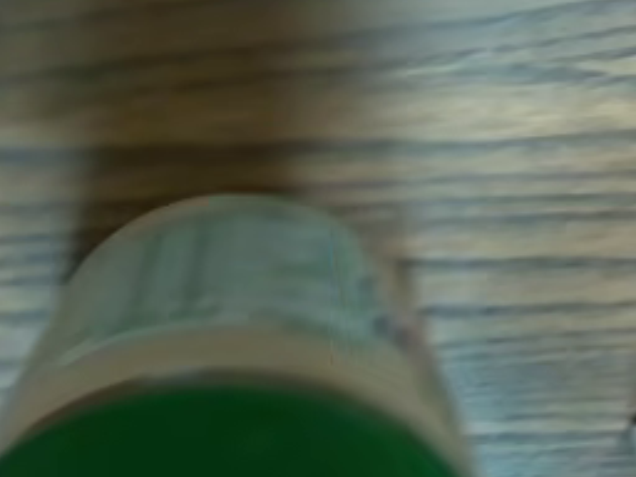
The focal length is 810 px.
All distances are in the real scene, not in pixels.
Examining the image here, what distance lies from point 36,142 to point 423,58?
67mm

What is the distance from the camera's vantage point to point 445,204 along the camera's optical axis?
0.144 meters

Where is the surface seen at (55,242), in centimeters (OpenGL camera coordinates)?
(-4.6, 0.0, -14.2)

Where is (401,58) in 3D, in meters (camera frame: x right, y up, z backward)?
(0.014, 0.030, -0.134)

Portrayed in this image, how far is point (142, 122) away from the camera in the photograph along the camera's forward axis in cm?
13.5

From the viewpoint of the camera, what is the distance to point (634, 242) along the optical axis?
5.90 inches

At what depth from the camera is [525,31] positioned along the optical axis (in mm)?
133

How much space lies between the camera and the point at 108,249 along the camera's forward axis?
0.441ft

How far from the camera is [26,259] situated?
0.143 meters

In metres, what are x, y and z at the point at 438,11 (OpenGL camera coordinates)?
(0.020, 0.038, -0.131)

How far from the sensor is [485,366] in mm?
158

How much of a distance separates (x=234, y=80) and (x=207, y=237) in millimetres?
28

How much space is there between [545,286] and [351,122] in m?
0.049

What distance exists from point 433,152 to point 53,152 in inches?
2.57

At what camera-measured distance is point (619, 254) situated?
0.151m

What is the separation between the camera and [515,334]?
15.6 centimetres

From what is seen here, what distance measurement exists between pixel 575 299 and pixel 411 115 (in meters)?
0.049
